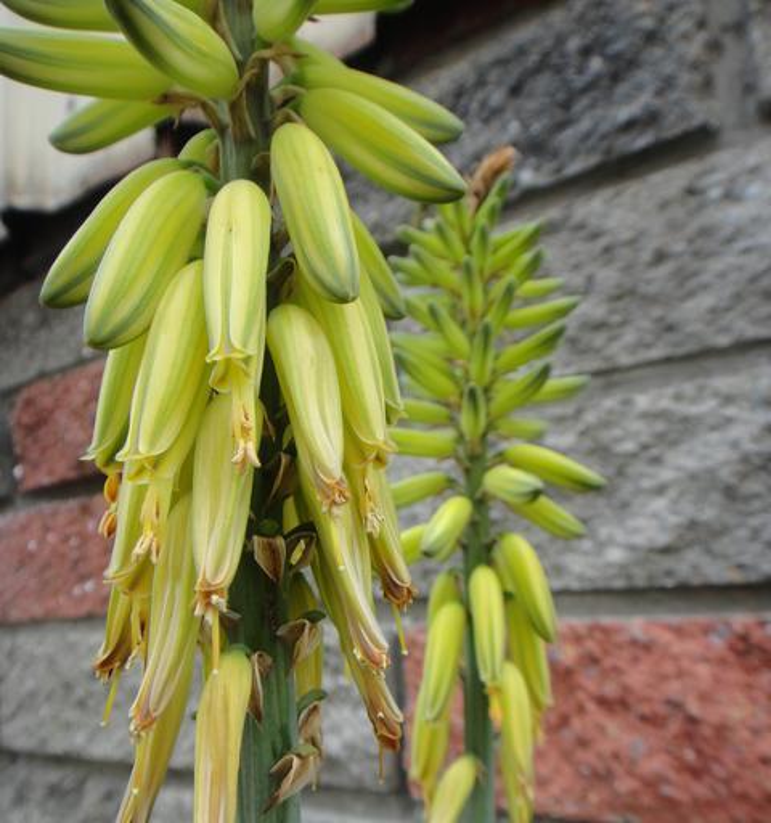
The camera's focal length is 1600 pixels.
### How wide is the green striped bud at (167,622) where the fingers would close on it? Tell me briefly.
I'd estimate 0.2 inches.

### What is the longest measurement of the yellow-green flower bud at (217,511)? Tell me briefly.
It measures roughly 1.1 inches.

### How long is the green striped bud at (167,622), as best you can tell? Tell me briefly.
I'd guess 1.0 inches.

